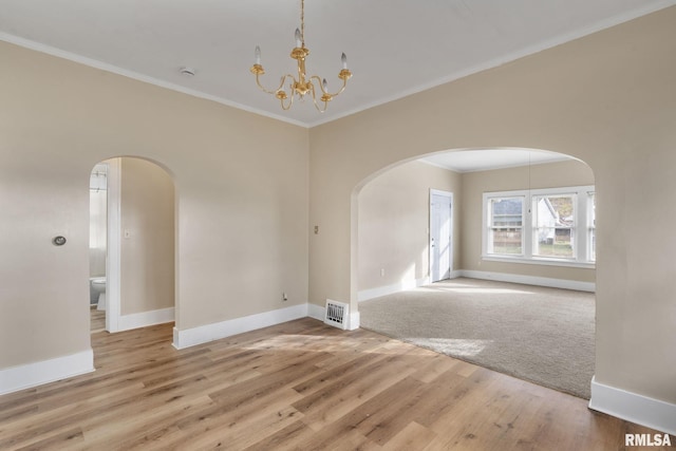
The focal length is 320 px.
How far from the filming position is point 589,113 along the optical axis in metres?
2.48

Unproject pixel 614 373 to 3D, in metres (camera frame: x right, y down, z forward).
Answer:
(2.08, 1.11, 2.39)

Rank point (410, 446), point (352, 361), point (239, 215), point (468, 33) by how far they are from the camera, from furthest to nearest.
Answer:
point (239, 215)
point (352, 361)
point (468, 33)
point (410, 446)

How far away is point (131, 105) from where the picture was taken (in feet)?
10.7

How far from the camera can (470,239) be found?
846cm

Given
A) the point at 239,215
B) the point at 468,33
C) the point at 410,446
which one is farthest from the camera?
the point at 239,215

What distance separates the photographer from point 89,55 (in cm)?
291

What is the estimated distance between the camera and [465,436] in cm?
213

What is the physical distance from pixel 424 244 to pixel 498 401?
4.96m

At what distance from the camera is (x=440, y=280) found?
7898 mm

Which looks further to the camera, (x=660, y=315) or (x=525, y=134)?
(x=525, y=134)

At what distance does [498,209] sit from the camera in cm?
804

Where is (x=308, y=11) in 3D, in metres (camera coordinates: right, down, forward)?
(-0.21, -1.53, 2.27)

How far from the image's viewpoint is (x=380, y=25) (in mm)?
2465

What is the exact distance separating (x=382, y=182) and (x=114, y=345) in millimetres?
4865

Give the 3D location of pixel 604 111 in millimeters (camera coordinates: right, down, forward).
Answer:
(2031, -869, 2422)

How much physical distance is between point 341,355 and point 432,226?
16.2ft

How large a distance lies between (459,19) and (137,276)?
4.63 m

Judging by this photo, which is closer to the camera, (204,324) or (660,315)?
(660,315)

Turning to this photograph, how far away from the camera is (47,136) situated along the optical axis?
2.80m

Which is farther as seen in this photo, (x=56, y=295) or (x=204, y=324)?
(x=204, y=324)

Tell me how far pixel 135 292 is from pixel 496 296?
19.9 feet

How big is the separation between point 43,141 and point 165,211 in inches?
72.4
